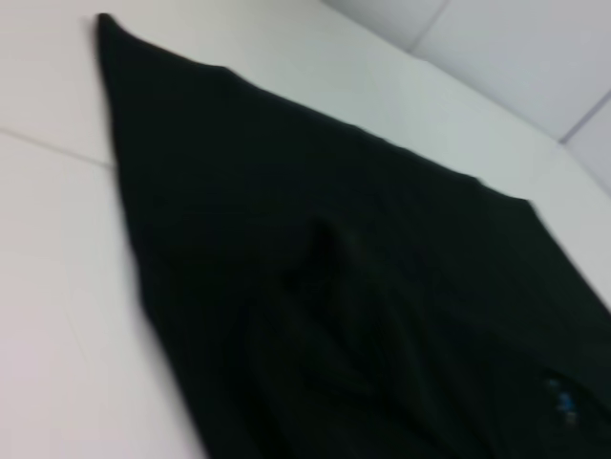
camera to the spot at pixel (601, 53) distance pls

101.0 centimetres

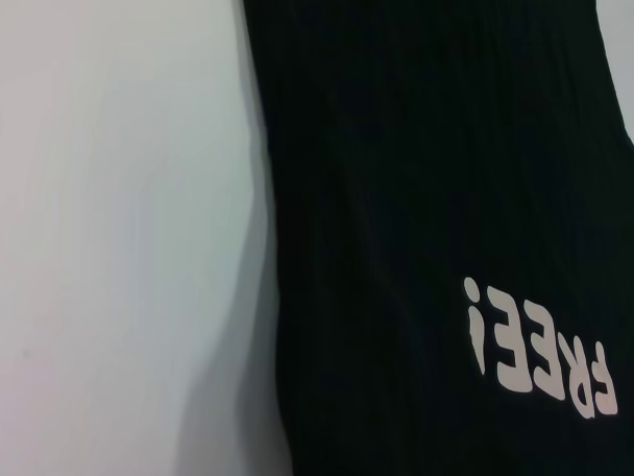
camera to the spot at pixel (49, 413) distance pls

15.3 centimetres

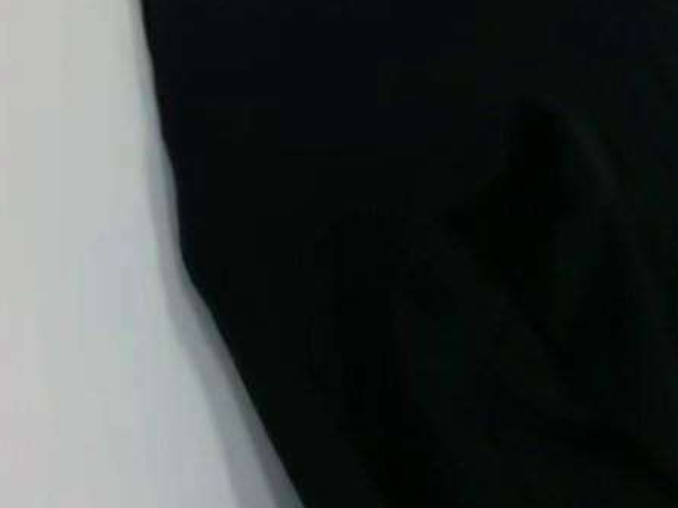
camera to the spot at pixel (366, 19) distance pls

33.6 centimetres

